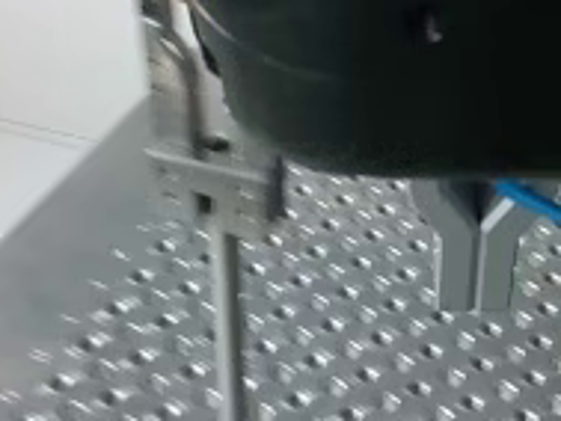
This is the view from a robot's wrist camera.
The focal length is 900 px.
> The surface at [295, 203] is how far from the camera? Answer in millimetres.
Along the camera's viewing axis, the surface at [295, 203] is 419 mm out.
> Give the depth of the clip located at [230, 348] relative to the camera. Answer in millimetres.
The clip located at [230, 348] sits 268 mm from the camera.
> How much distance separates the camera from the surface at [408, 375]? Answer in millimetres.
From where the picture was taken, the surface at [408, 375] is about 334 mm away.
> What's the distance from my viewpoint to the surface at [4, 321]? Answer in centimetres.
The camera is separated from the surface at [4, 321] by 35.7 cm.
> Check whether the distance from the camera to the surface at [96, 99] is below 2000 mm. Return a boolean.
True
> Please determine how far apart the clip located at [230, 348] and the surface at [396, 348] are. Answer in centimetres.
The real-world distance between the clip located at [230, 348] and the surface at [396, 348] is approximately 9.8 cm.
